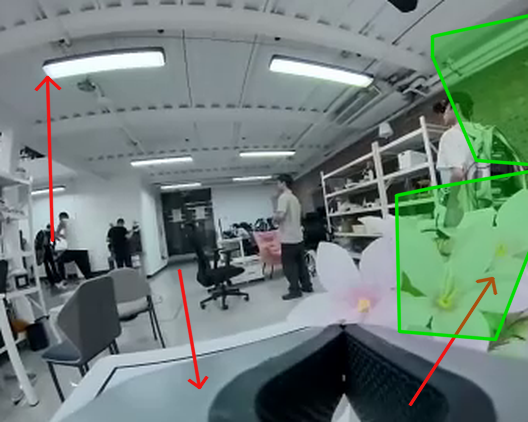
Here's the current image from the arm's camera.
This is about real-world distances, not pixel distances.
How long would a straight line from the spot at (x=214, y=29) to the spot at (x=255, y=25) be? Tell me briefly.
approx 0.37 meters
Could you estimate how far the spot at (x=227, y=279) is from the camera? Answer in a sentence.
The camera is 3.18 meters from the spot at (x=227, y=279).
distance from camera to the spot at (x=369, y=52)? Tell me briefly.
2.16 meters from the camera.
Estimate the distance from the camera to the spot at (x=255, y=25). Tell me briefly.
1.91 meters or so.
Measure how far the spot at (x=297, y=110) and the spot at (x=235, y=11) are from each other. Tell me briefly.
About 2.39 meters apart.
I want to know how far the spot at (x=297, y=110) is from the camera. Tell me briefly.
Roughly 4.06 meters from the viewpoint.
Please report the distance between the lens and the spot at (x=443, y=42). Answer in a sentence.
It's 1.94 meters away.
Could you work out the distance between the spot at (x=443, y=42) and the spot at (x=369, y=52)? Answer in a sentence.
They're about 1.01 meters apart.
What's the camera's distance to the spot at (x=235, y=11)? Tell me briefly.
Roughly 1.85 meters from the viewpoint.
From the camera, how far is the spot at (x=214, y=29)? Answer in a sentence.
Its depth is about 1.94 meters.
